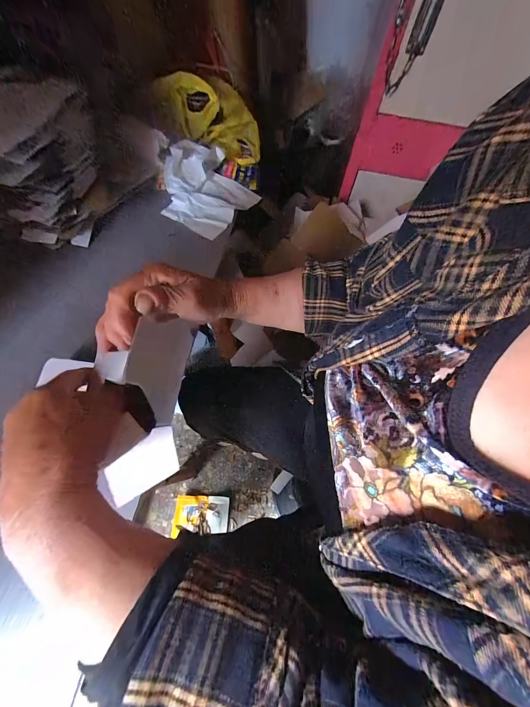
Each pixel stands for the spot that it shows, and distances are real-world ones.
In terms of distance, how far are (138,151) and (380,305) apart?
2.084 feet

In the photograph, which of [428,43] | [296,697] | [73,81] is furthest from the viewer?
[428,43]

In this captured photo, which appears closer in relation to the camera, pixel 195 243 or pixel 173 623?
pixel 173 623

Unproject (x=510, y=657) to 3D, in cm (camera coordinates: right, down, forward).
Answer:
(7.6, 9.4, 8.4)

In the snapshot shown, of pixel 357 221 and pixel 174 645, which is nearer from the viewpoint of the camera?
pixel 174 645

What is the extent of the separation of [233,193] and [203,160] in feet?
0.342

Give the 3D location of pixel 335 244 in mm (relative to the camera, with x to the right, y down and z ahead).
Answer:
(188, -292, 723)

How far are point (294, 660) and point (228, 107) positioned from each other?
864 millimetres

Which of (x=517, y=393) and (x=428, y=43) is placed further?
(x=428, y=43)

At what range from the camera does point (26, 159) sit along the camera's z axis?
38.3cm

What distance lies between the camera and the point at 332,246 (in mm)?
722

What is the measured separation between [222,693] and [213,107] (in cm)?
78.5

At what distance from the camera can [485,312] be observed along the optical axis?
0.443 feet

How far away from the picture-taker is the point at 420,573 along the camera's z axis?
0.389 ft

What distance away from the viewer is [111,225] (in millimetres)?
505

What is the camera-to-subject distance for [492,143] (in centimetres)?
14.4

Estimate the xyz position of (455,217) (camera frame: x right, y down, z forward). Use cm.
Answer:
(10.5, -7.5, 14.9)

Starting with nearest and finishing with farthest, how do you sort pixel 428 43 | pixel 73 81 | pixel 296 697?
pixel 296 697, pixel 73 81, pixel 428 43

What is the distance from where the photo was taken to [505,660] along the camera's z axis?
0.277ft

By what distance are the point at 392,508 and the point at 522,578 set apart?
7.3 cm

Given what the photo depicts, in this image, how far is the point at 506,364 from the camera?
140 millimetres

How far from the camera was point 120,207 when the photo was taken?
0.505 m

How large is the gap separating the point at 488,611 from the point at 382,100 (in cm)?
89.3
